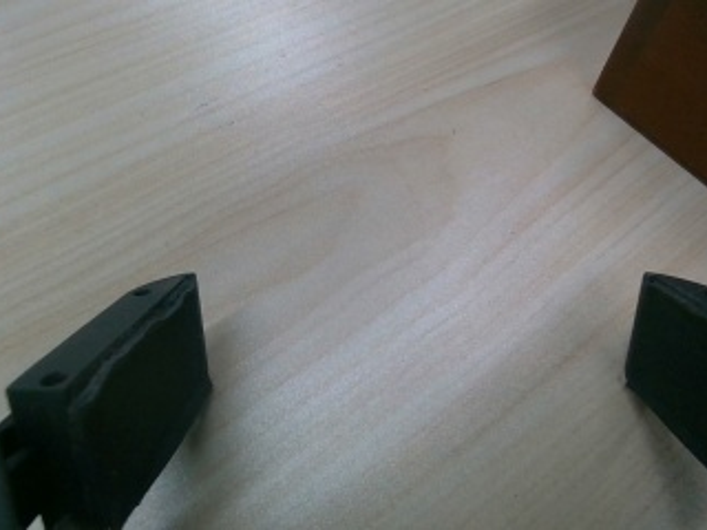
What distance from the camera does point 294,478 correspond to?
9.2cm

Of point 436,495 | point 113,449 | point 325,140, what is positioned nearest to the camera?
point 113,449

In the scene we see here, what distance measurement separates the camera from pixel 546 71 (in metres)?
0.14

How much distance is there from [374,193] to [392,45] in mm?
57

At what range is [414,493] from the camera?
0.296 feet

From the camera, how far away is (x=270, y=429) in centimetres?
9.6

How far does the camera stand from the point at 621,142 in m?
0.13

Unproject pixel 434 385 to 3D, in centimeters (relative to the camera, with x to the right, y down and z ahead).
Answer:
(1.7, 2.5, 10.1)

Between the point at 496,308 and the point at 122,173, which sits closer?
the point at 496,308

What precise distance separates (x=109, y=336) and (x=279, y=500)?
0.05 m

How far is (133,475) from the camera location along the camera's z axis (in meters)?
0.07

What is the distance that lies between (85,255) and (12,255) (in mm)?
18

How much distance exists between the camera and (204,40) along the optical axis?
153 millimetres

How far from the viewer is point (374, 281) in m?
0.11

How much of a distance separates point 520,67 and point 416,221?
6.5 centimetres

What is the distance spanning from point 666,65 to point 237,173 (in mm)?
111

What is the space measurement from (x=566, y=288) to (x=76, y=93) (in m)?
0.15

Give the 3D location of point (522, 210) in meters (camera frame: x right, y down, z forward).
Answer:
(0.043, -0.014, 0.120)

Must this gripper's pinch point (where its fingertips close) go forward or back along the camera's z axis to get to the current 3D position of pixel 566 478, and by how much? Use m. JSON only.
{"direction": "back", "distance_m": 0.021}

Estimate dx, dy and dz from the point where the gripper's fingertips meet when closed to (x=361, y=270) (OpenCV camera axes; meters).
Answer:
(-0.011, -0.006, 0.001)

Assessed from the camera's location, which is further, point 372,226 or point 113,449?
point 372,226

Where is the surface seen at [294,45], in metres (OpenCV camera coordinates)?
(-0.018, -0.069, 0.151)

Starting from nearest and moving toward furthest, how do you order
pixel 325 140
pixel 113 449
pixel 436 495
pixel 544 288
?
pixel 113 449 → pixel 436 495 → pixel 544 288 → pixel 325 140

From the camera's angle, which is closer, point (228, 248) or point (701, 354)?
point (701, 354)

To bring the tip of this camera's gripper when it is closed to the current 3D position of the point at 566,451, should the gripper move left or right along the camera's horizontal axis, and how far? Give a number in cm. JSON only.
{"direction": "right", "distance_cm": 2.9}

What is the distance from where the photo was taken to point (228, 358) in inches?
4.09

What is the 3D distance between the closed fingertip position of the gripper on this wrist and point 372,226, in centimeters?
2.0
